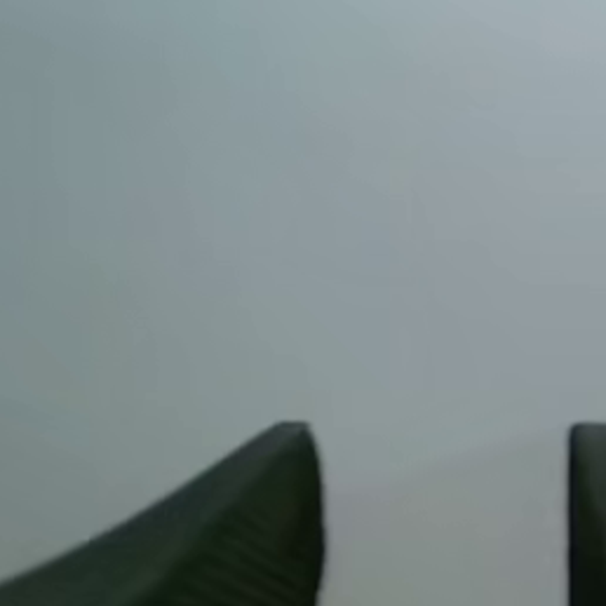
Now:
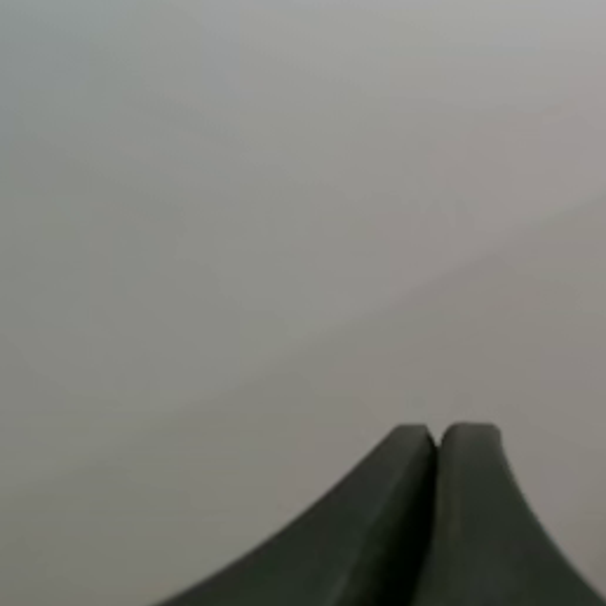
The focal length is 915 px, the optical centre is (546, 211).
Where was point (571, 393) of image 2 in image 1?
out of view
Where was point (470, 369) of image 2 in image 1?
out of view
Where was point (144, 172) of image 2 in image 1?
[418, 219]
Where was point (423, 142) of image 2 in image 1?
out of view
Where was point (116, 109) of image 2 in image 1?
[405, 144]
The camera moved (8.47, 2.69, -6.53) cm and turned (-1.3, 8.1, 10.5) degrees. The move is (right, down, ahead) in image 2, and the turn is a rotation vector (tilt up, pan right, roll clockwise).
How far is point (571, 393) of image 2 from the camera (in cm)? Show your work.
Same point in image 1: out of view, so can't triangulate
Depth: about 53.6 cm
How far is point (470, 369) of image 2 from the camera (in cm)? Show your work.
Same point in image 1: out of view, so can't triangulate
Depth: about 51.1 cm
